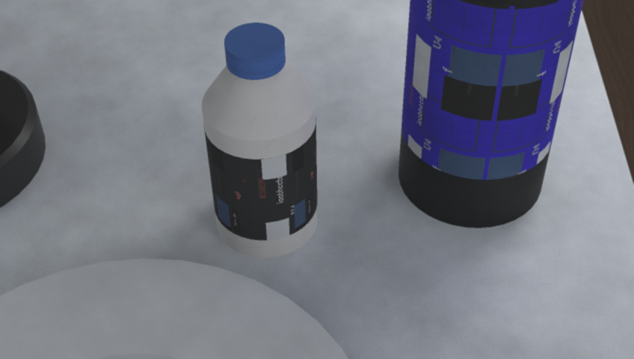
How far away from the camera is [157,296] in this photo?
504mm

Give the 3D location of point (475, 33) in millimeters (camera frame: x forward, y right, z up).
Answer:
(460, 77, 71)

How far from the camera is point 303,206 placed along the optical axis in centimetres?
52.5

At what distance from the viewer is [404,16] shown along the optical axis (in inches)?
27.73

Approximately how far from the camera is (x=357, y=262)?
0.537 meters

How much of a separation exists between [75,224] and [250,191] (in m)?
0.123

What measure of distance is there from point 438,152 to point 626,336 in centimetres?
13.9

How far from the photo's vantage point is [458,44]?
0.468 m

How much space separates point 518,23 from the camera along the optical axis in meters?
0.452

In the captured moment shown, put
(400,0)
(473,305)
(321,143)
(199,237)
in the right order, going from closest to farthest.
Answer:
1. (473,305)
2. (199,237)
3. (321,143)
4. (400,0)

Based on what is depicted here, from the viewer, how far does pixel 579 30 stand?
0.690m

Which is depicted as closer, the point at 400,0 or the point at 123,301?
the point at 123,301

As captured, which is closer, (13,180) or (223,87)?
(223,87)

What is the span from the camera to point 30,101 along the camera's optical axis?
588 millimetres

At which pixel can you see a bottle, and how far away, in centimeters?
(262,146), 47.9 centimeters

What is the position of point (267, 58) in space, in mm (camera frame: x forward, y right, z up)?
(460, -24, 59)

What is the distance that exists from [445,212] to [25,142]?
0.827 feet

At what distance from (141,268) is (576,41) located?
35.9 centimetres
